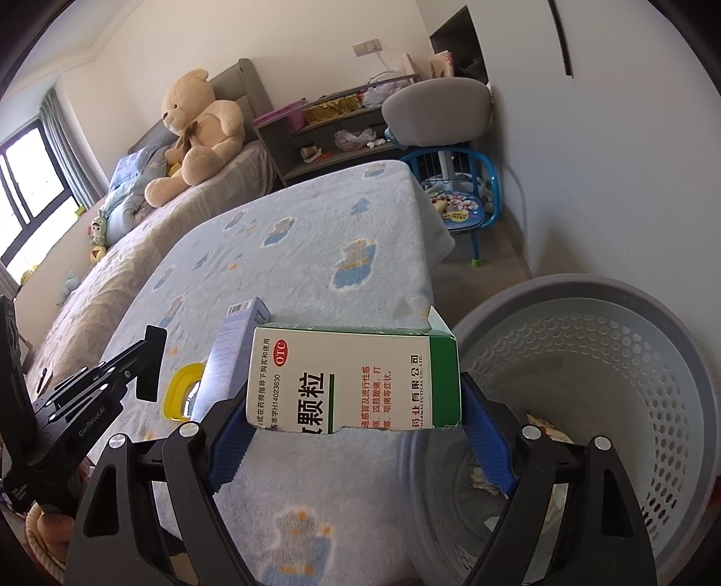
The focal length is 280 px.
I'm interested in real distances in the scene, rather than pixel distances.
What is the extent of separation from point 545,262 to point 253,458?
2.511 feet

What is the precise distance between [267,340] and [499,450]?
0.289 feet

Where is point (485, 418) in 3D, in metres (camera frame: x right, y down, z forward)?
(0.041, 0.038, 0.078)

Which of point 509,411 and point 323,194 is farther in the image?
point 323,194

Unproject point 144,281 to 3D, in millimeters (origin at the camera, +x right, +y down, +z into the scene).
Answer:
(-695, -64, 689)

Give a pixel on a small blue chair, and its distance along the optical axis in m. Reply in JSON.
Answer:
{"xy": [469, 199], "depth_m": 0.840}

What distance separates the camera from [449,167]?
0.961 metres

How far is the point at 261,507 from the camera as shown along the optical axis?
15.6 cm

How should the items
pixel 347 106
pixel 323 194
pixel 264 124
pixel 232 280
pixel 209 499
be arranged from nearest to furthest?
pixel 209 499 → pixel 232 280 → pixel 323 194 → pixel 264 124 → pixel 347 106

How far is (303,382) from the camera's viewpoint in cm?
9.3

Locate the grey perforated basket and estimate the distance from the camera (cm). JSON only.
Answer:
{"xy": [586, 289], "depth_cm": 17.1}

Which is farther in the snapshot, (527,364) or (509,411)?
(527,364)

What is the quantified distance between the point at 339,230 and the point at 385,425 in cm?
33.5

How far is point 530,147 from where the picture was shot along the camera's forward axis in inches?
20.55

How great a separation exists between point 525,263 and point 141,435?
103.3 cm

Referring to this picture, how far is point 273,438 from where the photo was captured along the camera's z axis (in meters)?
0.197

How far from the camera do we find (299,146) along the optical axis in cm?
140.8

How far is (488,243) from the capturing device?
92.5cm

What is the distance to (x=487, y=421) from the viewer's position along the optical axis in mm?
77
